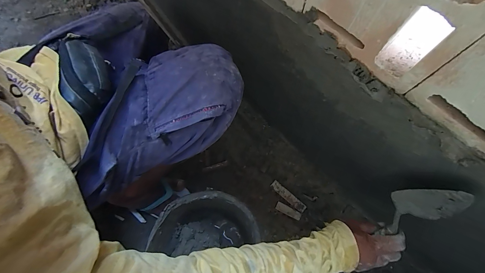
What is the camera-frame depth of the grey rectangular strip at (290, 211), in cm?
67.1
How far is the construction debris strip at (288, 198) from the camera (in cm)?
68.0
